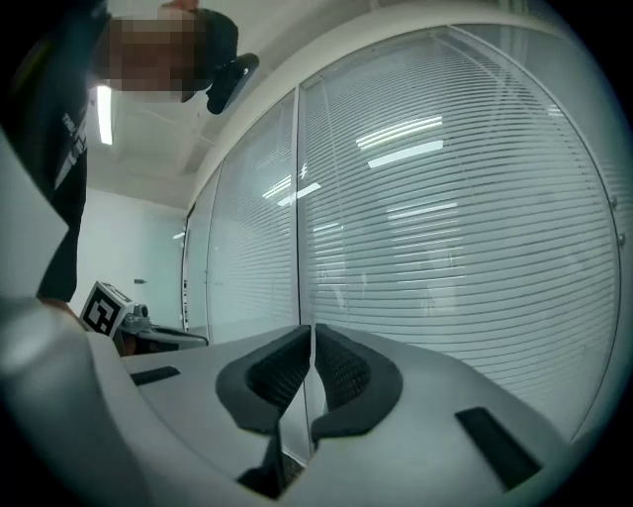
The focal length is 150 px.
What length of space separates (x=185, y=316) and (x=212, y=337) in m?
2.304

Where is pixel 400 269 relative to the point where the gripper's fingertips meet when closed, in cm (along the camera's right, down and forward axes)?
(22.6, -0.3, 24.7)

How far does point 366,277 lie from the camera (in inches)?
15.97

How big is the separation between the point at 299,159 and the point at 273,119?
25.53 inches

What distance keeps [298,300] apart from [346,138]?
0.633 m

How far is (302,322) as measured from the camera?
511 mm

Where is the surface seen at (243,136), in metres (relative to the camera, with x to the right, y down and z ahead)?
(-0.704, -1.131, 1.188)

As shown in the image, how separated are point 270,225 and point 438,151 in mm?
690

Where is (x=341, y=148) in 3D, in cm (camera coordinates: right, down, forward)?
(10.1, -38.6, 49.7)

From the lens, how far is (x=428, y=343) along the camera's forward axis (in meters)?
0.285

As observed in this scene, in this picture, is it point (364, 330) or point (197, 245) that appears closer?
point (364, 330)

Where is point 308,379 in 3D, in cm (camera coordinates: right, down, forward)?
(-2.6, 48.1, 45.6)

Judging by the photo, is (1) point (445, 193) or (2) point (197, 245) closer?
(1) point (445, 193)

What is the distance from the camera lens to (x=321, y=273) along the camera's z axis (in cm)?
49.5

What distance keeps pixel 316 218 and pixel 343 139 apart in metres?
0.332

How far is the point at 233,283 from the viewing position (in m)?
0.854

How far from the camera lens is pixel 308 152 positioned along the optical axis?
59.8cm

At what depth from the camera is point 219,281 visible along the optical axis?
3.289ft

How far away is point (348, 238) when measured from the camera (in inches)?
17.75

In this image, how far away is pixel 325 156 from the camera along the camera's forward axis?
53.7cm

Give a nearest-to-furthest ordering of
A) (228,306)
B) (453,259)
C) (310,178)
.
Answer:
(453,259), (310,178), (228,306)

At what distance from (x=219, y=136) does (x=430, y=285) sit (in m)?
3.507

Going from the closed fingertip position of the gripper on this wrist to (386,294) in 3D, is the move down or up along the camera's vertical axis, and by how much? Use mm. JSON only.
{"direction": "down", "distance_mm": 64}

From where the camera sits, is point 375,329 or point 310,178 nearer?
point 375,329

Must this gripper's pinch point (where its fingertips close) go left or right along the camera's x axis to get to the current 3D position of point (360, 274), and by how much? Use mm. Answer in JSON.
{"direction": "right", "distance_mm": 138}

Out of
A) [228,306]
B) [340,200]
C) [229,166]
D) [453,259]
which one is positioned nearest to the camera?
[453,259]

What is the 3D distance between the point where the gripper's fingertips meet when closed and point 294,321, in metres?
0.487
